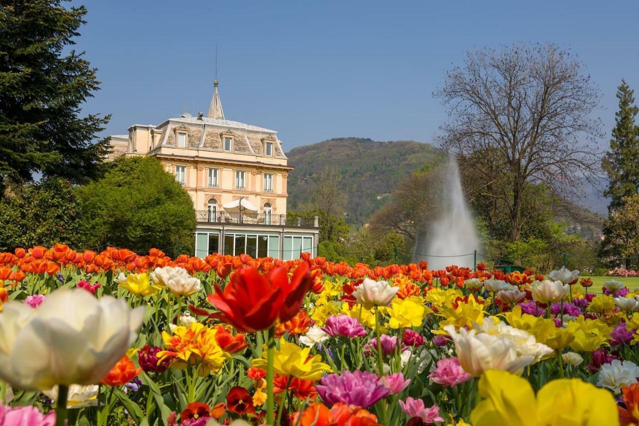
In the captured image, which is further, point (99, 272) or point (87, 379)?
point (99, 272)

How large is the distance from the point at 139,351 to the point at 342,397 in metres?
1.02

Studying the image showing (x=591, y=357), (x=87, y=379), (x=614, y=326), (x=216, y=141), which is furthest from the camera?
(x=216, y=141)

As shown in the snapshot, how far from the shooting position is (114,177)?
97.1 ft

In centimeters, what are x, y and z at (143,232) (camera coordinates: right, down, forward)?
(-764, 85, 2402)

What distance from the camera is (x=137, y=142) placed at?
39.5 m

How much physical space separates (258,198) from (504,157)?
65.4 ft

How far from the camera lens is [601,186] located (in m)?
19.8

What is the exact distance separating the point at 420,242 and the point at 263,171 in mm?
17994

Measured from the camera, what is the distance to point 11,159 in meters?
17.9

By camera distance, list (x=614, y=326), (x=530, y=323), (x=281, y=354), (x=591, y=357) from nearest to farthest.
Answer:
(x=281, y=354) < (x=530, y=323) < (x=591, y=357) < (x=614, y=326)

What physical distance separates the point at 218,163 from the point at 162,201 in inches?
445

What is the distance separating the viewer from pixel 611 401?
493 mm

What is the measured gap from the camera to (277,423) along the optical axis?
1044mm

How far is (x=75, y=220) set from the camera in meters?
15.1

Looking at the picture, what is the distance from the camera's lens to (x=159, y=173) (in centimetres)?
2902

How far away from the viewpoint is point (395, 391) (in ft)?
4.06

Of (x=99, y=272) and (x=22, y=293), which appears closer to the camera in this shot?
(x=22, y=293)

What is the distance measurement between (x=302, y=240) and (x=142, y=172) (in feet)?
35.2

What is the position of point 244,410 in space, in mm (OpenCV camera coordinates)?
(-173, 457, 1278)

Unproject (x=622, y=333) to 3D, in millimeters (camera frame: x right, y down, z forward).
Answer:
(1265, 503, 2311)

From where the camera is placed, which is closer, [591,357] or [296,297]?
[296,297]

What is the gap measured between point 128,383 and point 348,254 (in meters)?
34.9
